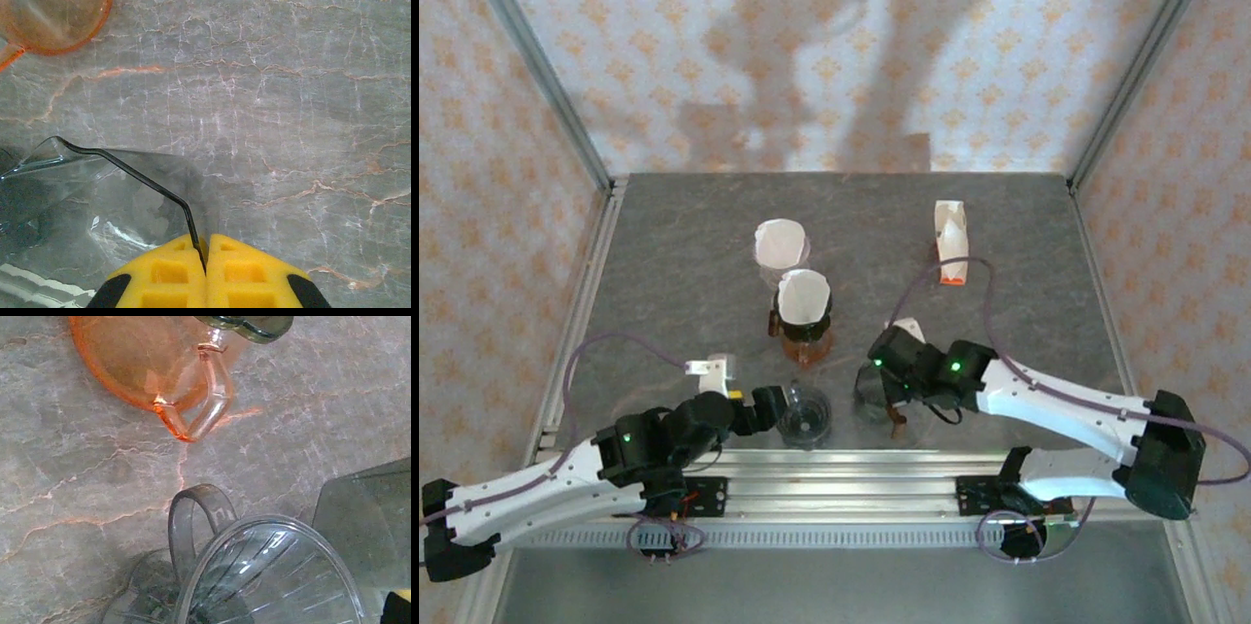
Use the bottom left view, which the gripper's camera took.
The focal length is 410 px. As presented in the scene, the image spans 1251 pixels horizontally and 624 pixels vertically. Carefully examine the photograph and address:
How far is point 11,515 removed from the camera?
7.32 inches

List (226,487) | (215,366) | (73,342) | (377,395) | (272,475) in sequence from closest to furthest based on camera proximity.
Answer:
(215,366), (73,342), (226,487), (272,475), (377,395)

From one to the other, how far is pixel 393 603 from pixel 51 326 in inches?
8.61

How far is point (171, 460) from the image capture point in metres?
0.25

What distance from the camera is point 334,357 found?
40.2cm

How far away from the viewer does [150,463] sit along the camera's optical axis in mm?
241

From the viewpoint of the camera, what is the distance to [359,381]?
0.42 meters

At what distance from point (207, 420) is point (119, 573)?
0.09m

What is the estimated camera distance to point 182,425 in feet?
0.68

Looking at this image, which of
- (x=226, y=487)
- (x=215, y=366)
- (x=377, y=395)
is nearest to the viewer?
(x=215, y=366)

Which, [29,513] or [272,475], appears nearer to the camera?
[29,513]

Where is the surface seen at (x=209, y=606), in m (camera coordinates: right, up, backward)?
(0.002, -0.069, -0.205)

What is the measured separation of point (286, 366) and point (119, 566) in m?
0.23

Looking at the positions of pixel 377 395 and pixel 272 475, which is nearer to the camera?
pixel 272 475

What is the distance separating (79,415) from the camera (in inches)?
8.72

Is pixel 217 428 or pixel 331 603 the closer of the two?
pixel 331 603

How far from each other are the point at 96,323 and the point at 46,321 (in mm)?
34

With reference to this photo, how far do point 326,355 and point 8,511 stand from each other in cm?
32.4

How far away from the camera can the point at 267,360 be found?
338 mm

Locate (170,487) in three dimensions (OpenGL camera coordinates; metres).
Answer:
(-0.021, -0.011, -0.245)

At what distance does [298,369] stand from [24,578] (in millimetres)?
279

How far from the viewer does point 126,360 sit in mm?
222

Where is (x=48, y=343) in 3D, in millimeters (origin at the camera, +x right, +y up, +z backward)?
(-90, 72, -222)
